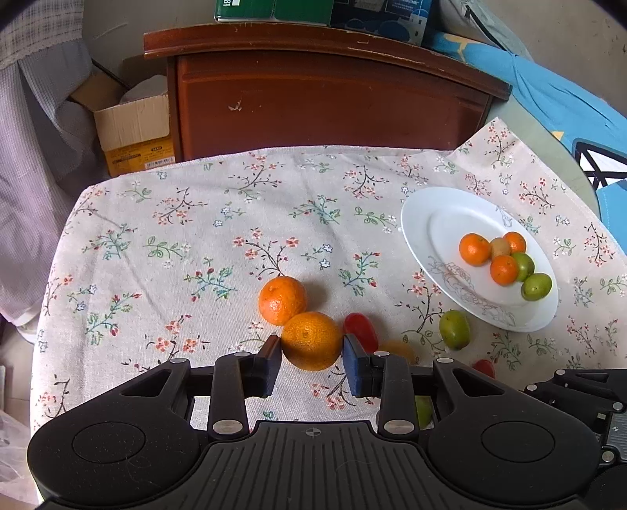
[request] depth check: the spot at pixel (269, 79) beyond the spot at pixel (361, 370)?
[reply] yep
[request] Is the spot at pixel (376, 222) less than 0.7 m from the camera?
[reply] yep
[request] What's the camera depth reading for the spot at pixel (416, 202) (metres)?
[reply] 0.305 m
[request] What's the depth of the spot at pixel (354, 269) in this frame (metres)?
[reply] 0.246 m
[request] Would the spot at pixel (207, 240) be farther from the viewpoint than the spot at pixel (231, 351)?
[reply] yep
